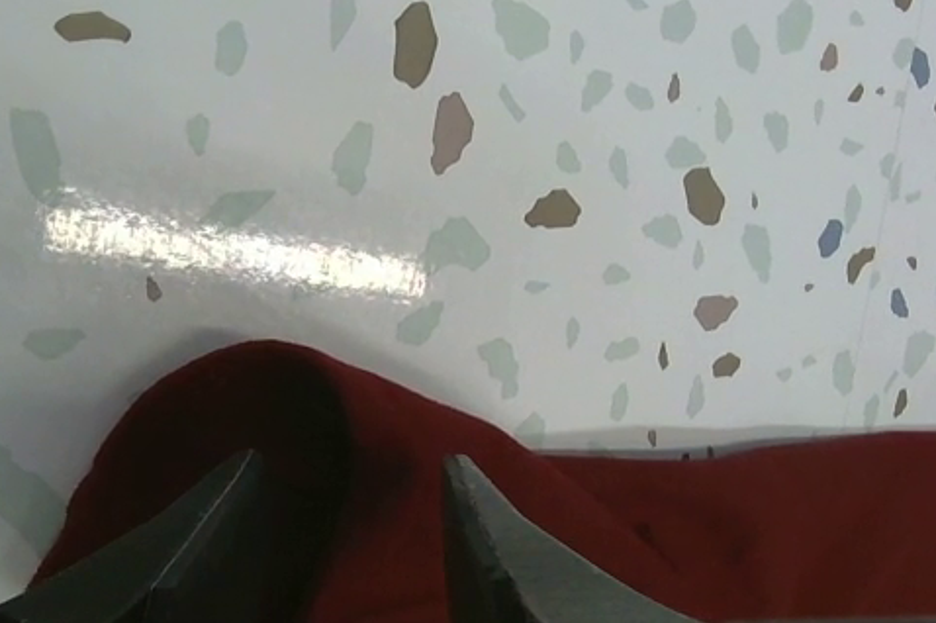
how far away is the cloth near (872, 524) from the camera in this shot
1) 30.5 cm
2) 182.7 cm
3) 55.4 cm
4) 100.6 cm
1

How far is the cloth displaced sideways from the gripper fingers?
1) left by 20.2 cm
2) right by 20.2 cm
2

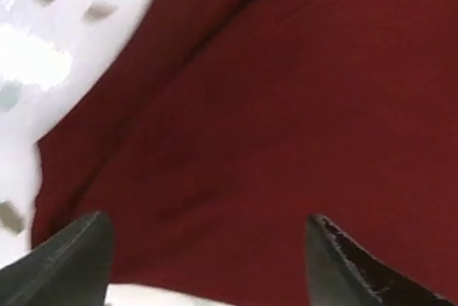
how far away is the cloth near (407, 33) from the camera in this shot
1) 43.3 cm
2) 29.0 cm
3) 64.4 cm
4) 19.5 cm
4

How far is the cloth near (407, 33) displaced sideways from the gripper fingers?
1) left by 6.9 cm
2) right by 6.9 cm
2

